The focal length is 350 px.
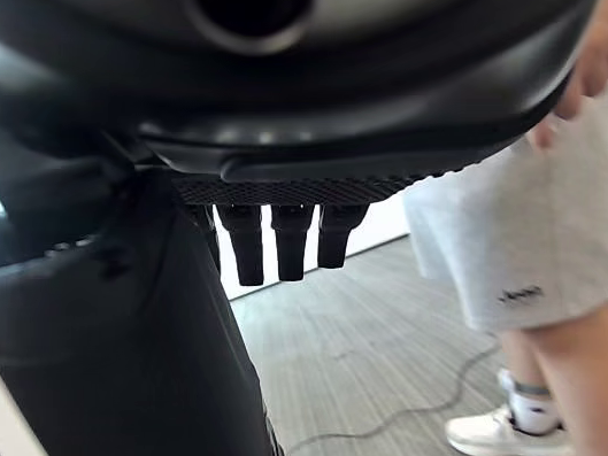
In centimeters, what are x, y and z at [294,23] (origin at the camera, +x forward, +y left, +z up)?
(4.8, 0.1, 2.8)

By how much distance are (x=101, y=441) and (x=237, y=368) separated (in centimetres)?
2.6

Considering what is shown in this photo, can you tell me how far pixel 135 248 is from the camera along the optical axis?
5.2 centimetres

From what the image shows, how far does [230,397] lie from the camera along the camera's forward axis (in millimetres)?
68

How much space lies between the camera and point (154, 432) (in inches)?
2.30

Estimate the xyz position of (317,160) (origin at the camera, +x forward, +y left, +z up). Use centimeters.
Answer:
(7.0, -0.3, 1.4)

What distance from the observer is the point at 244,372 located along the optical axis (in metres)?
0.075

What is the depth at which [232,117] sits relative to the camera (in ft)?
0.181

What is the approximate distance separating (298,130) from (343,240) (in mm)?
79

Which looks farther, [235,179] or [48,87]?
[235,179]

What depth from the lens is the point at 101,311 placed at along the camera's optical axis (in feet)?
0.165

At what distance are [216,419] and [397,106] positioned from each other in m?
0.066

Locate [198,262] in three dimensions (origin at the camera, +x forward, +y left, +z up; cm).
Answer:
(6.3, 2.0, -0.7)

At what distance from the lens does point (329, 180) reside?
8.1 centimetres

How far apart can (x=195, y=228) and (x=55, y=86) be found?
0.100 feet

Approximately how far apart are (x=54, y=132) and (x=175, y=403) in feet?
0.160

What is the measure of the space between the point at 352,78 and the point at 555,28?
0.097ft

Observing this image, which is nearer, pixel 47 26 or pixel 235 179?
pixel 47 26

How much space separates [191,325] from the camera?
0.201 feet

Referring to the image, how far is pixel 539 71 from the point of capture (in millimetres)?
58
